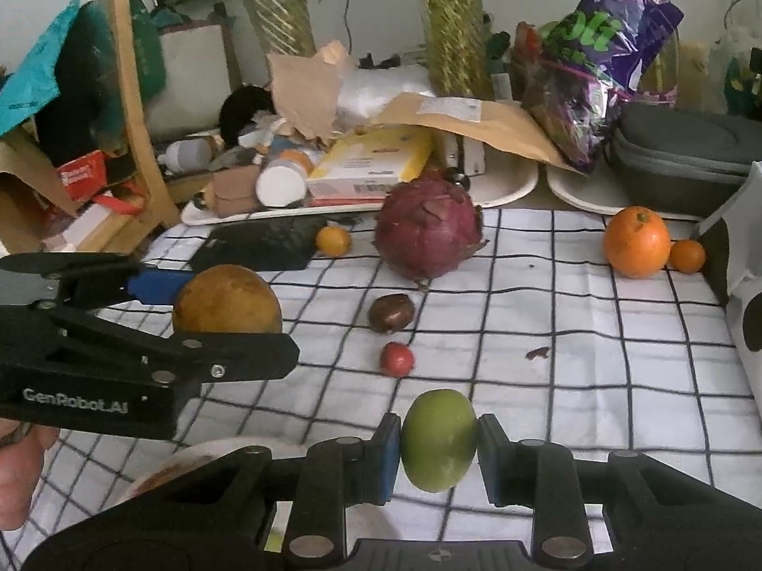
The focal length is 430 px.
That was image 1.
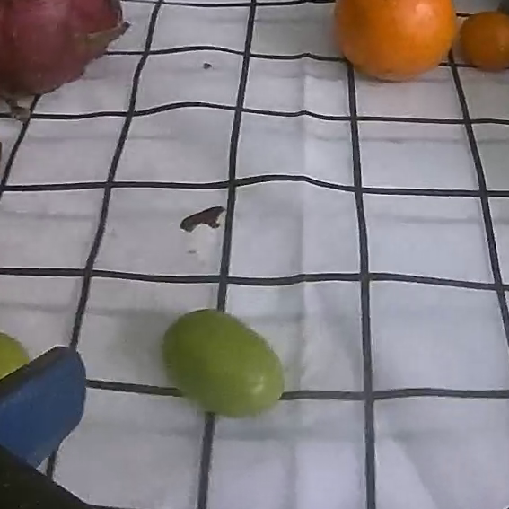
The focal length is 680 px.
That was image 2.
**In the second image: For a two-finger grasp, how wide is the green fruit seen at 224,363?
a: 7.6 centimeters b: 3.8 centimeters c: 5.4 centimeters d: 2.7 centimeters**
b

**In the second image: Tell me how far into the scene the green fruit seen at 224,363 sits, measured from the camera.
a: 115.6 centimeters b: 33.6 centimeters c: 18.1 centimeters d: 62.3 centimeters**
c

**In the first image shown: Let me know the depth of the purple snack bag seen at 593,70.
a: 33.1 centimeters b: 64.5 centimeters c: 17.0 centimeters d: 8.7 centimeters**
a

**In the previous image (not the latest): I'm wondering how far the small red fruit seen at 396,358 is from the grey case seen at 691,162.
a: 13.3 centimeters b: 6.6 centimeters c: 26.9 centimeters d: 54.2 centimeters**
c

